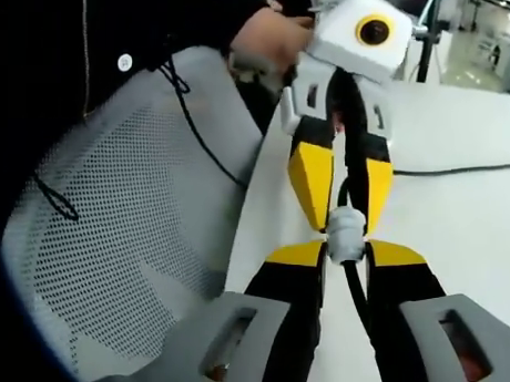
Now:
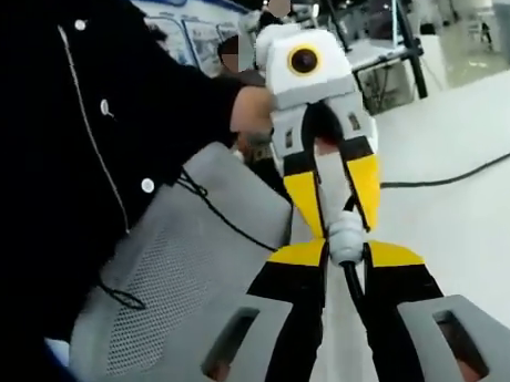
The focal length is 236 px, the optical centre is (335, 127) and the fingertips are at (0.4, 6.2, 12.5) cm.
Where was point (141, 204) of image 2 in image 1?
[110, 84]
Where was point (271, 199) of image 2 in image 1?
[245, 125]
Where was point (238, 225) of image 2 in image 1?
[207, 141]
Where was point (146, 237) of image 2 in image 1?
[104, 127]
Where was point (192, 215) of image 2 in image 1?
[162, 112]
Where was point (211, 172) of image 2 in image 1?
[196, 73]
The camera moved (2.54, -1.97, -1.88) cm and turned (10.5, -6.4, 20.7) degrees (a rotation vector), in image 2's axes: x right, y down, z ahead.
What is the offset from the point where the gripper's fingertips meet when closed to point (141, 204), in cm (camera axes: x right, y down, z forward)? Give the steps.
In image 1: (110, 84)
Lens distortion: too large to triangulate
Estimated depth: about 17.6 cm
Right of the camera: about -20.6 cm
Down from the camera: about 8.1 cm
Offset = (right, down, depth) - fingertips = (-20.6, 8.1, 17.6) - (0.4, 6.2, 12.5) = (-21.0, 1.9, 5.1) cm
Between the fingers? no
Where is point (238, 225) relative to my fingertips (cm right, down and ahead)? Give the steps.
In image 1: (207, 141)
Lens distortion: large, but it mostly cancels out here
Without the rotation = (207, 141) rotated by (-10.5, 6.4, -20.7) degrees = (255, 223)
Disparity in x = 255 - 238 = 17 px
Pixels from centre = 255 - 335 = -80 px
Depth = (focal length * move right - pixels from centre * move ahead) / disparity = (236 * 2.54 - (-80) * (-1.88)) / 17 = (599.44 - 150.4) / 17 = 449.04 / 17 = 26.4 cm
Right of the camera: about -12.3 cm
Down from the camera: about 12.5 cm
Offset = (right, down, depth) - fingertips = (-12.3, 12.5, 26.4) - (0.4, 6.2, 12.5) = (-12.7, 6.3, 13.9) cm
Between the fingers? no
